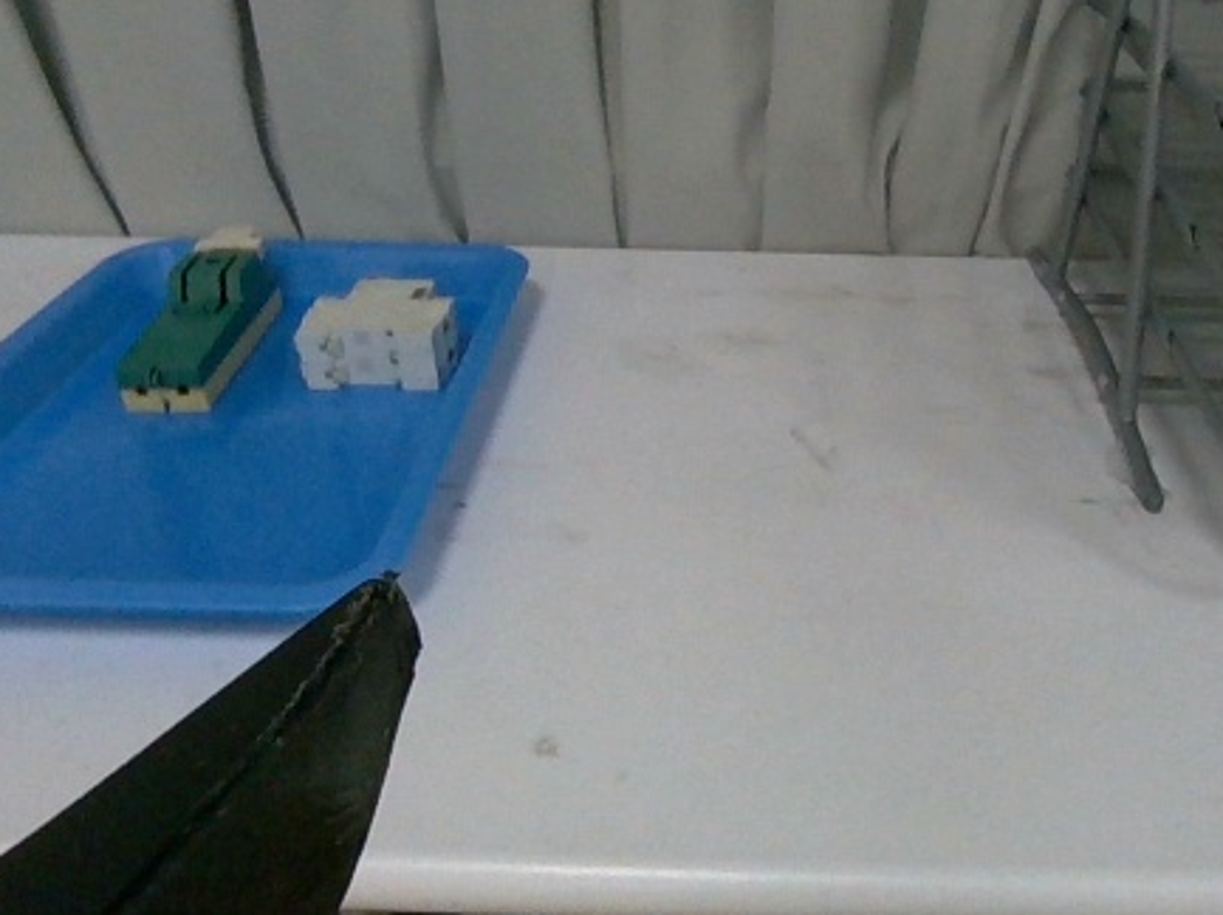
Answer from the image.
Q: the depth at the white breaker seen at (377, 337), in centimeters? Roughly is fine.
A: 60
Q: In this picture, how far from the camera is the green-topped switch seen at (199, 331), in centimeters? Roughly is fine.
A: 61
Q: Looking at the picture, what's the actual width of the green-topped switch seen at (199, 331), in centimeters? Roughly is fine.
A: 5
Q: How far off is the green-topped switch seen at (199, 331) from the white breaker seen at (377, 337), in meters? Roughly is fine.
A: 0.10
